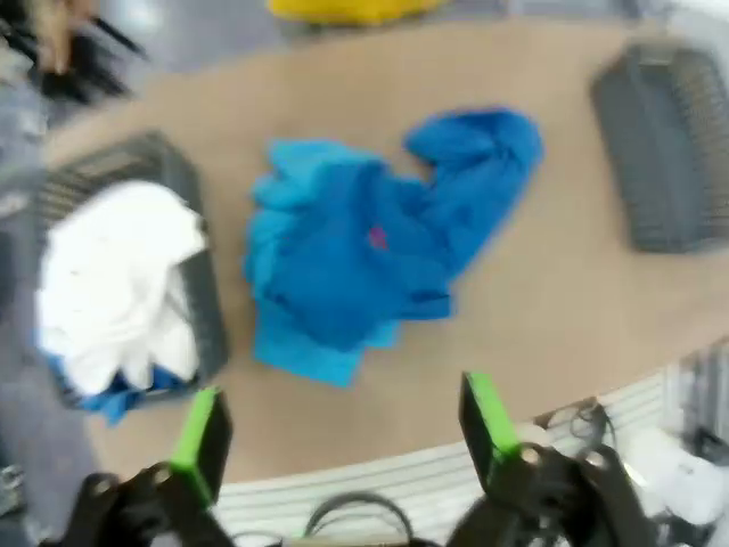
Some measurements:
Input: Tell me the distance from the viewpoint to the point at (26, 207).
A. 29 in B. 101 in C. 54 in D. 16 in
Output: C
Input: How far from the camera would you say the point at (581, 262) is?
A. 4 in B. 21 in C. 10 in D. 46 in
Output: B
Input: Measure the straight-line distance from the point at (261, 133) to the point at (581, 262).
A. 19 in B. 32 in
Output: A
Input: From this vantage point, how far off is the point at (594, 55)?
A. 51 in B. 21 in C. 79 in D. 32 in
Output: B
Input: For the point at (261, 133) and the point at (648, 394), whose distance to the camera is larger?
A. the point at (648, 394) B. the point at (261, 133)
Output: A
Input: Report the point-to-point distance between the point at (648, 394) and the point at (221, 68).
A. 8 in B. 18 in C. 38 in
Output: C
